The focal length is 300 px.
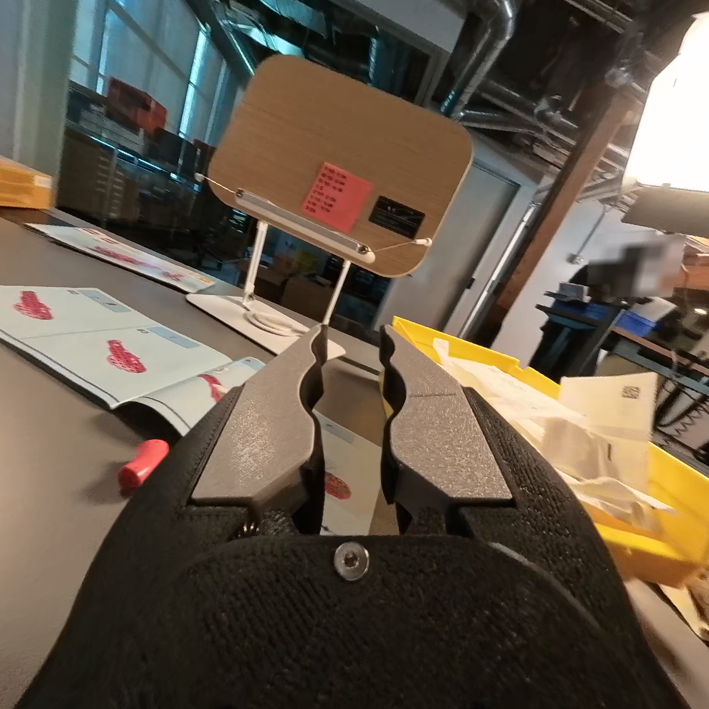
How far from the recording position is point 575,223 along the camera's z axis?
429.2cm

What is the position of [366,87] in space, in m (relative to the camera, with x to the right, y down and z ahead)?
(0.017, -0.376, 0.419)

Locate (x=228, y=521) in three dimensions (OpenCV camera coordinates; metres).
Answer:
(-0.025, 0.034, 0.060)

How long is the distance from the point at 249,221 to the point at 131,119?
5.935 ft

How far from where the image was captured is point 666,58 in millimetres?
2040

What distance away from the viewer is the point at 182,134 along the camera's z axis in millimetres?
4557

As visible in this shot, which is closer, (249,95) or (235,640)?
(235,640)

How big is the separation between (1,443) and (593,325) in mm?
2380

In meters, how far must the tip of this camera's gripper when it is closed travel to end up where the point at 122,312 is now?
0.301

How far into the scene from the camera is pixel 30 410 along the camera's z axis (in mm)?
174

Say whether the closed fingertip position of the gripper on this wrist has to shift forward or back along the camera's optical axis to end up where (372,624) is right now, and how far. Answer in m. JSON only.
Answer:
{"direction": "back", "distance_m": 0.110}

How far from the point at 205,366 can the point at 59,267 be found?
25.1 centimetres

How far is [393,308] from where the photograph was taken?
4.161 m

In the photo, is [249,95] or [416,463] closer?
[416,463]

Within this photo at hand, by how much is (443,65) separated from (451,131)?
111.77 inches

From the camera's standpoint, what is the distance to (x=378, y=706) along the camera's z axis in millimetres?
37

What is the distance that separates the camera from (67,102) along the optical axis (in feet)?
8.450

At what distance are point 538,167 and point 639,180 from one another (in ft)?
12.548

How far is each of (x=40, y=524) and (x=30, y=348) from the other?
15.2 centimetres

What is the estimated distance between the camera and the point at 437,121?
0.411 metres

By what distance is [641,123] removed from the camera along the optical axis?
478mm

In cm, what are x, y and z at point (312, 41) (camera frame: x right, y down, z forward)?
(-48.8, -360.4, 343.0)

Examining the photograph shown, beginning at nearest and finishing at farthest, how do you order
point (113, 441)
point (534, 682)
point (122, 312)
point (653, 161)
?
point (534, 682)
point (113, 441)
point (122, 312)
point (653, 161)

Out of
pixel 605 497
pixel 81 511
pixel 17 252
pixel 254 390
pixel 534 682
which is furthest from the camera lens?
pixel 17 252

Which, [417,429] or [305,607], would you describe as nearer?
[305,607]

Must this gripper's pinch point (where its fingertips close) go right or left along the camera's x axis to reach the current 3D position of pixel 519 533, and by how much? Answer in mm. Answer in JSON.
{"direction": "right", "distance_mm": 32}

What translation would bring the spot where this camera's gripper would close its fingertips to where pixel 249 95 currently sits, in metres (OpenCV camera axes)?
(-0.152, -0.362, 0.278)
